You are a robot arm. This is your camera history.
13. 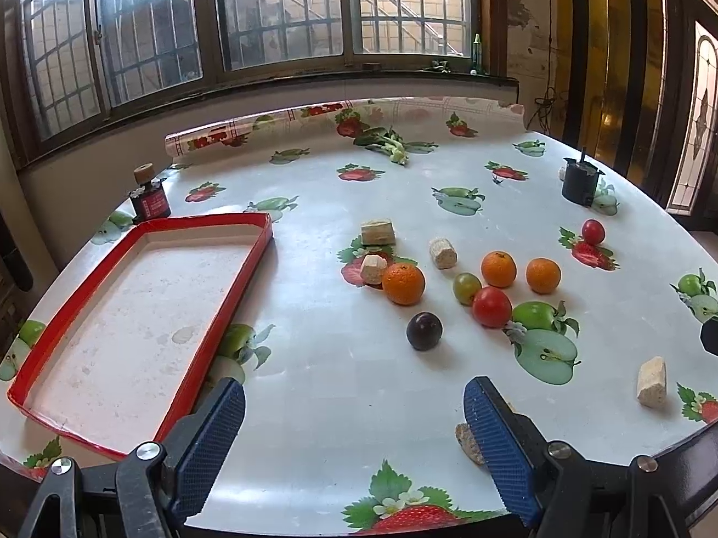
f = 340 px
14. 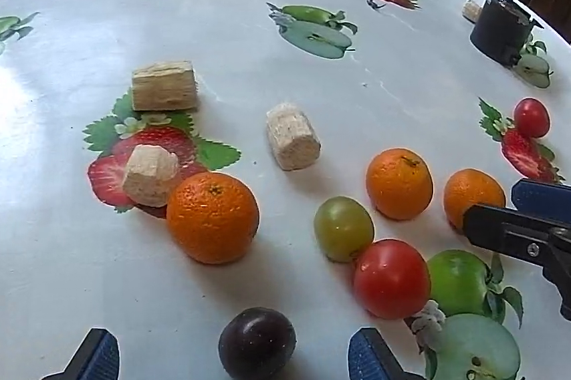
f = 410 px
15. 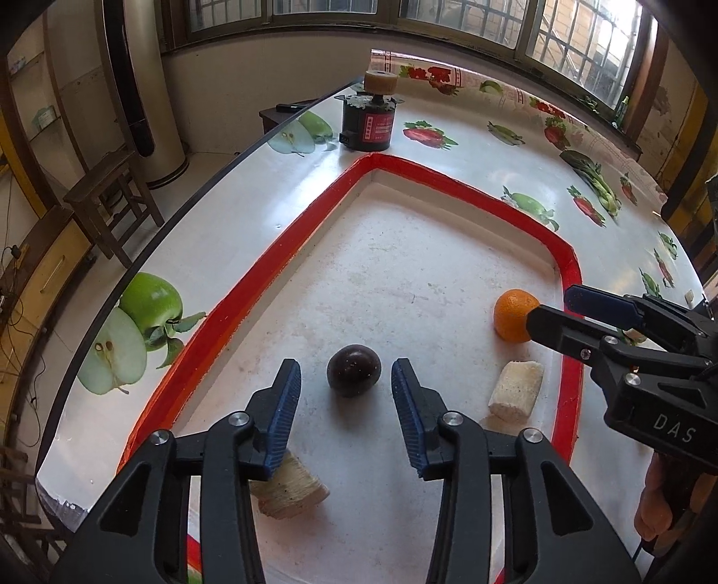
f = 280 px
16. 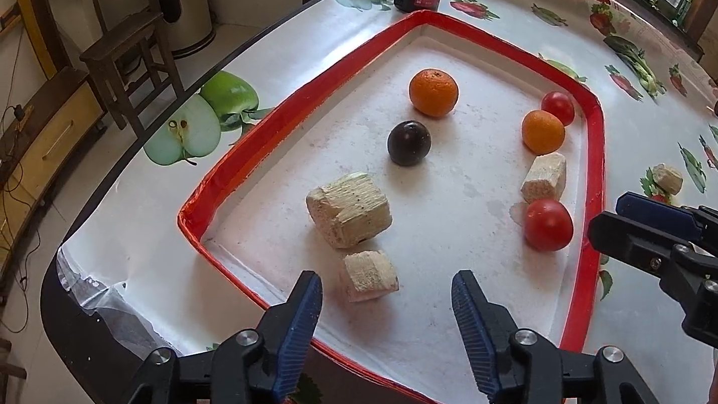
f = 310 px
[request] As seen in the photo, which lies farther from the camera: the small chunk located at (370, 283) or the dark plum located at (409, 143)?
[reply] The dark plum
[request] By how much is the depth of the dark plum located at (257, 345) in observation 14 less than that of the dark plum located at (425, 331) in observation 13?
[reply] 11.0 centimeters
